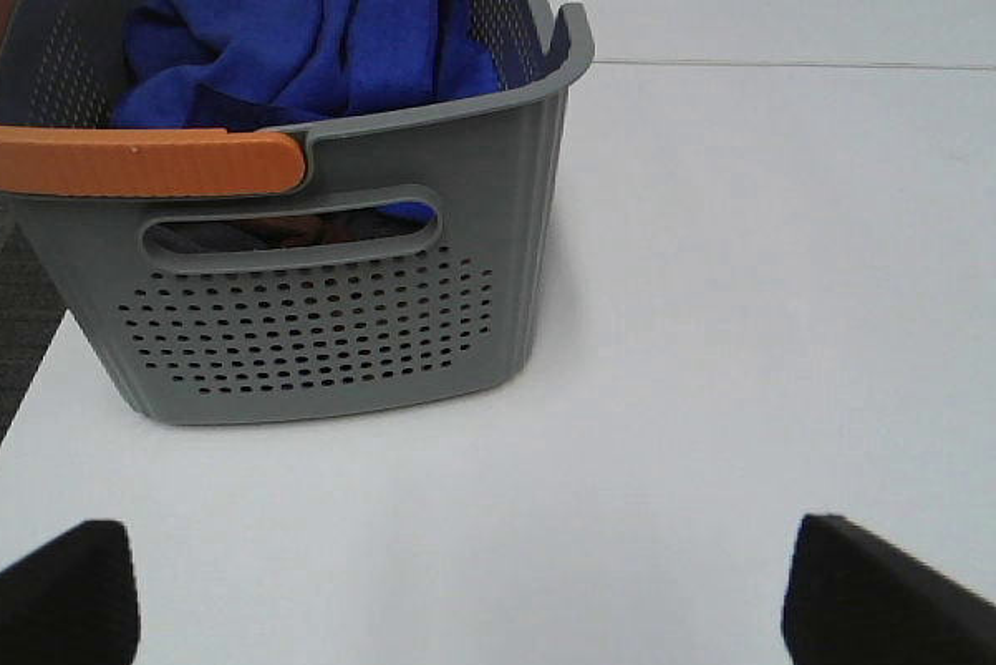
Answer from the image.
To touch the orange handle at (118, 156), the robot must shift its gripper 118 millimeters to the left, 37 millimeters up and 197 millimeters forward.
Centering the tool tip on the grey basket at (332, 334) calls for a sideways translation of 58 millimeters to the left.
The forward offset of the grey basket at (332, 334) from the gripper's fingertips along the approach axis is 267 millimeters.
